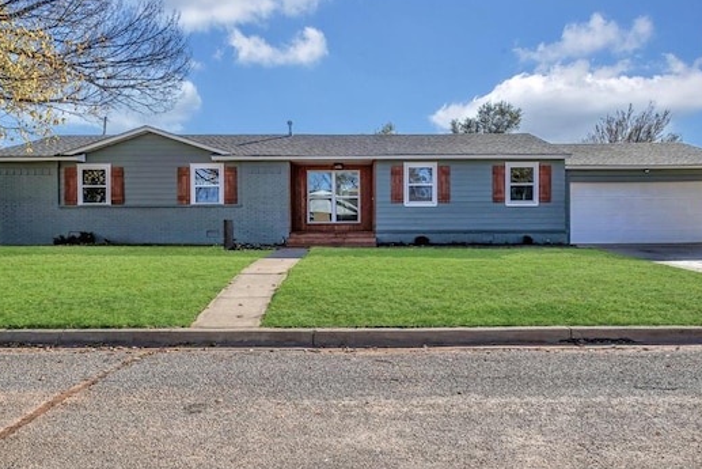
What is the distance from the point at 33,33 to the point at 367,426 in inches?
266

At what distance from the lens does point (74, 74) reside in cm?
785

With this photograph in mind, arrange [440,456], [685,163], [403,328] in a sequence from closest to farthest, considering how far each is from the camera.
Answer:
[440,456] < [403,328] < [685,163]

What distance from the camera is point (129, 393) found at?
453cm

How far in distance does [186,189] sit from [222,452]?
14.7m

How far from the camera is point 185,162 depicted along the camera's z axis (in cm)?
1707

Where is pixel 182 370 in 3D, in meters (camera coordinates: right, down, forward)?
(-1.65, 1.33, 5.23)

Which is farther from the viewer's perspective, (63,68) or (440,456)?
(63,68)

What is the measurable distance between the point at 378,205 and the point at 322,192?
2266 mm

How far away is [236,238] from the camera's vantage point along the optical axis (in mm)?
16911

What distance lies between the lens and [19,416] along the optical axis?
4019mm

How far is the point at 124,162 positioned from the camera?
17.1 metres

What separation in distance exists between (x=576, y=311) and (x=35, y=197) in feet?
55.4

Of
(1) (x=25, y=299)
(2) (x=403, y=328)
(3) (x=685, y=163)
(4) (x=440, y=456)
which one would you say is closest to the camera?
(4) (x=440, y=456)

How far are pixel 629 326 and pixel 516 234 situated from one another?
35.7 ft

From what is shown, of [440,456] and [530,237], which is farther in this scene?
[530,237]

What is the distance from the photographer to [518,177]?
17108 millimetres

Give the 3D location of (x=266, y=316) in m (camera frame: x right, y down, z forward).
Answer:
(-1.12, 1.09, 7.10)

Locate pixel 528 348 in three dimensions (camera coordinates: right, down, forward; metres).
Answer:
(2.03, 1.30, 5.96)

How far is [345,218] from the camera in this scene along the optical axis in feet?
59.9

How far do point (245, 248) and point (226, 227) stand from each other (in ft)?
3.17

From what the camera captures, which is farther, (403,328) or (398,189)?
(398,189)

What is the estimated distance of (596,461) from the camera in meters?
3.18
